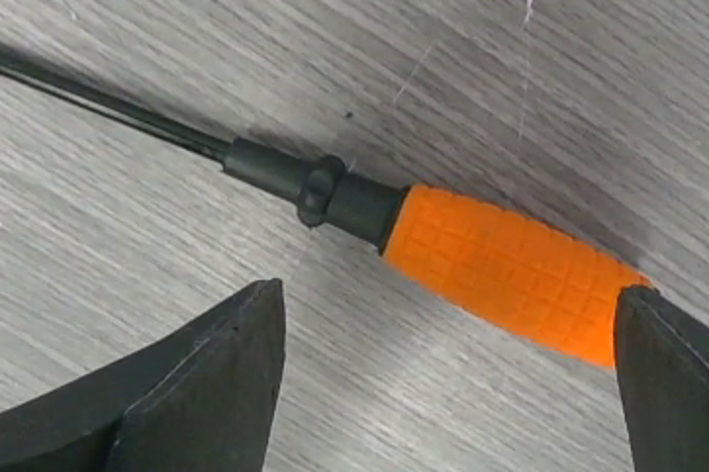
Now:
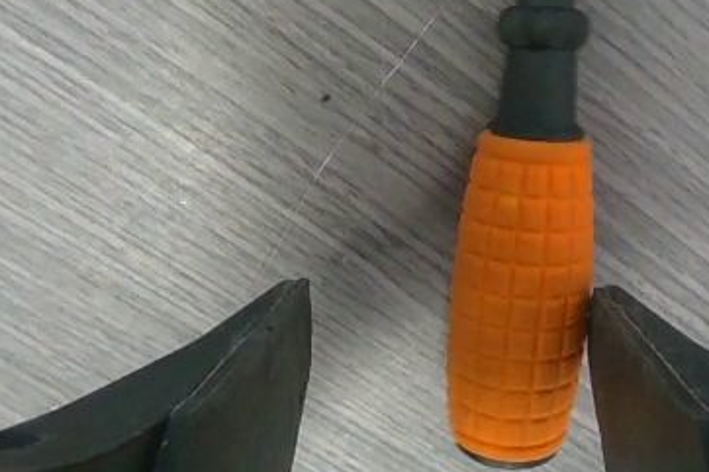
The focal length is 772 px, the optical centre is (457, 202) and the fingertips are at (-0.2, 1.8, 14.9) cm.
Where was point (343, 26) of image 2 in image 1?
[360, 57]
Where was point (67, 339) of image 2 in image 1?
[150, 322]
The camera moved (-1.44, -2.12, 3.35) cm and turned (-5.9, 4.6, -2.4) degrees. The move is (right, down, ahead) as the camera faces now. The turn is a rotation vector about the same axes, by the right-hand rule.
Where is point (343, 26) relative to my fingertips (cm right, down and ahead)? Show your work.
Same point in image 1: (360, 57)
Lens distortion: small
Corrected for the turn = (360, 57) rotated by (5.9, -4.6, 2.4) degrees = (301, -35)
Disparity in y = -35 − 26 = -61 px
Pixels from centre = -35 − 202 = -237 px
Depth = (focal length × move down − pixels from centre × move ahead) ÷ disparity = (772 × (-2.12) − (-237) × 3.35) ÷ (-61) = (-1636.64 − (-793.95)) ÷ (-61) = -842.69 ÷ (-61) = 13.8 cm
Right of the camera = (x − centre x) × depth ÷ focal length = (343 − 457) × 13.8 ÷ 772 = -2.0 cm
Down from the camera = (y − centre y) × depth ÷ focal length = (26 − 202) × 13.8 ÷ 772 = -3.1 cm
Offset = (right, down, depth) − fingertips = (-2.0, -3.1, 13.8) − (-0.2, 1.8, 14.9) = (-1.8, -4.9, -1.1) cm
Between the fingers? no
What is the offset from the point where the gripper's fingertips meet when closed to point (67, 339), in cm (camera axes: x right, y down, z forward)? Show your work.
Same point in image 1: (150, 322)
Lens distortion: small
Corrected for the turn = (150, 322) rotated by (5.9, -4.6, 2.4) degrees = (76, 230)
Disparity in y = 230 − 339 = -109 px
Pixels from centre = 230 − 202 = 28 px
Depth = (focal length × move down − pixels from centre × move ahead) ÷ disparity = (772 × (-2.12) − 28 × 3.35) ÷ (-109) = (-1636.64 − 93.8) ÷ (-109) = -1730.44 ÷ (-109) = 15.9 cm
Right of the camera = (x − centre x) × depth ÷ focal length = (67 − 457) × 15.9 ÷ 772 = -8.0 cm
Down from the camera = (y − centre y) × depth ÷ focal length = (339 − 202) × 15.9 ÷ 772 = 2.8 cm
Offset = (right, down, depth) − fingertips = (-8.0, 2.8, 15.9) − (-0.2, 1.8, 14.9) = (-7.8, 1.0, 1.0) cm
Between the fingers? no
